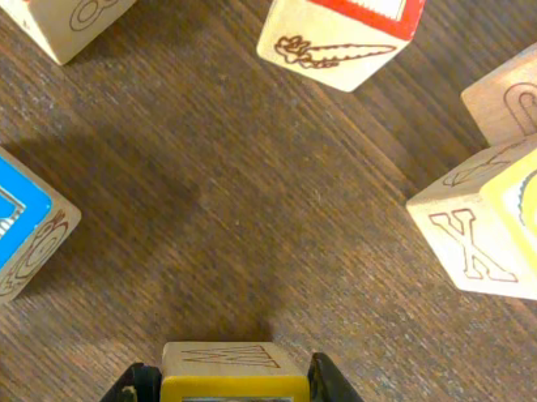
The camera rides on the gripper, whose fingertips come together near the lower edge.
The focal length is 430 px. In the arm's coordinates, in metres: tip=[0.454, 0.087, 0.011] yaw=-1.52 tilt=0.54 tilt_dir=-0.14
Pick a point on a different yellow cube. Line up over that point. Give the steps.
Different yellow cube: pixel (234, 390)
Where the gripper would land: (214, 386)
Error right in the image ~ 0.001 m
Error up in the image ~ 0.004 m
Image right, in the arm's axes = (cos(yaw), sin(yaw)) = (cos(-1.52), sin(-1.52)) = (0.051, -0.999)
Image up, in the arm's axes = (-sin(yaw), cos(yaw)) = (0.999, 0.051)
Move = error right * image right + error up * image up = 0.001 * (0.051, -0.999) + 0.004 * (0.999, 0.051) = (0.004, -0.001) m
Target = tip + move = (0.454, 0.087) + (0.004, -0.001) = (0.458, 0.086) m
Distance to move = sqrt(0.004**2 + (-0.001)**2) = 0.004 m
Lined up before the move (within 0.02 m)? 0.004 < 0.02, so yes
